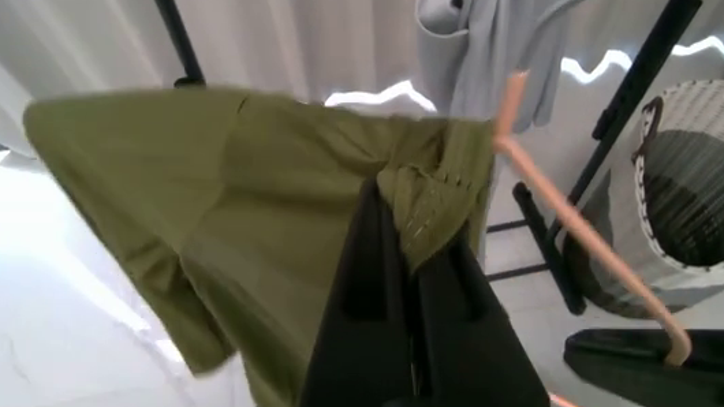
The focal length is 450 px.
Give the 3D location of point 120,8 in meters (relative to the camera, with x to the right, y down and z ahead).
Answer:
(-0.634, -0.513, 1.138)

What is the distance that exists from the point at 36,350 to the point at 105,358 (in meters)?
0.193

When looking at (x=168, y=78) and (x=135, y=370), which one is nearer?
(x=135, y=370)

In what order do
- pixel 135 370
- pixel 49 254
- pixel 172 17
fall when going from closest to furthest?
pixel 172 17 → pixel 135 370 → pixel 49 254

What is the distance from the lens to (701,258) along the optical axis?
1.146m

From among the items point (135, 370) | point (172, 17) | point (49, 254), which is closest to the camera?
point (172, 17)

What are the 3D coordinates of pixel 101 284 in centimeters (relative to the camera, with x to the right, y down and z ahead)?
(-73.1, 22.8, 123.5)

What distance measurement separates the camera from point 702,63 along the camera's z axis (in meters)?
1.691

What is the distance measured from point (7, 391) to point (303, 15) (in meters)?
1.247

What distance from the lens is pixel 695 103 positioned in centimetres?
101.4

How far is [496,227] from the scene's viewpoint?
1295 millimetres

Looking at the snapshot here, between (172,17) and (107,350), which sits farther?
(107,350)

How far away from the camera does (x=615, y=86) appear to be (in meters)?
1.634

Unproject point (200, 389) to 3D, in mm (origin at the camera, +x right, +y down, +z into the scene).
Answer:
(-394, 454, 1081)

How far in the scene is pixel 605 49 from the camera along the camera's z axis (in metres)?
1.680

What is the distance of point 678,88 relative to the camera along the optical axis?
3.158 ft

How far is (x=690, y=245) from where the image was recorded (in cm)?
119.0

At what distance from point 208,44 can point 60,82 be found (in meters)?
0.457

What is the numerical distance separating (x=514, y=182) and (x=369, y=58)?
60.7 centimetres

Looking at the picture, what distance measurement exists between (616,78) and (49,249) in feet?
6.591

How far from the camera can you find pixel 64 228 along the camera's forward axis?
133.6 cm

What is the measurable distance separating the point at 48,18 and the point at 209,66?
0.422 m
